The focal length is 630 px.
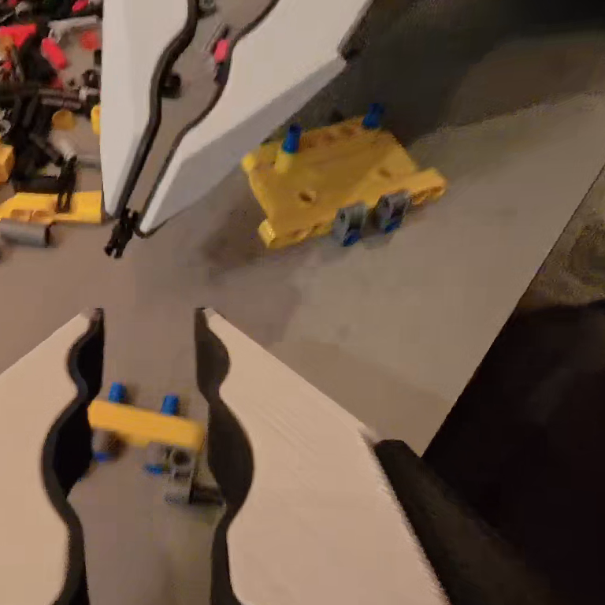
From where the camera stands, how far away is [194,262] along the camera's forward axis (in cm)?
21.7

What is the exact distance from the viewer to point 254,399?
10.4 cm

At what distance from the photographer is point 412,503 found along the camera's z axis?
0.287ft

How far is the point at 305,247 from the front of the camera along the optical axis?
0.759 ft

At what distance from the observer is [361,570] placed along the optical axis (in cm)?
7.5

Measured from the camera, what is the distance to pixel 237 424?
9.8 cm

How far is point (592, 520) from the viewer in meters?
0.222
